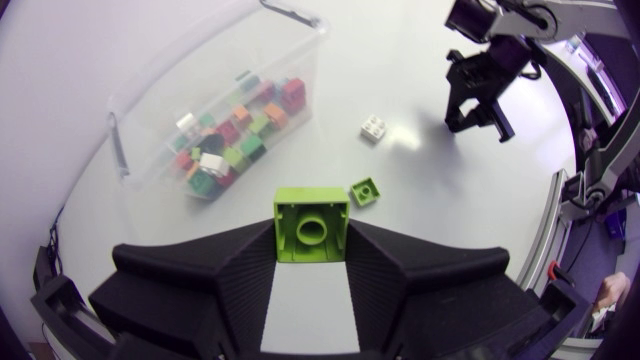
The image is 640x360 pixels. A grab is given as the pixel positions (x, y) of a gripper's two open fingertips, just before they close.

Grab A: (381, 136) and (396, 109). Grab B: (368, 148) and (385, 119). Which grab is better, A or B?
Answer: B

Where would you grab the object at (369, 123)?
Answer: [[360, 121], [387, 140]]

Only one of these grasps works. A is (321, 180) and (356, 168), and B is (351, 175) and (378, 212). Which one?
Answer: B

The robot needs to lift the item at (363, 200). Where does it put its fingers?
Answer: [[346, 202], [380, 186]]

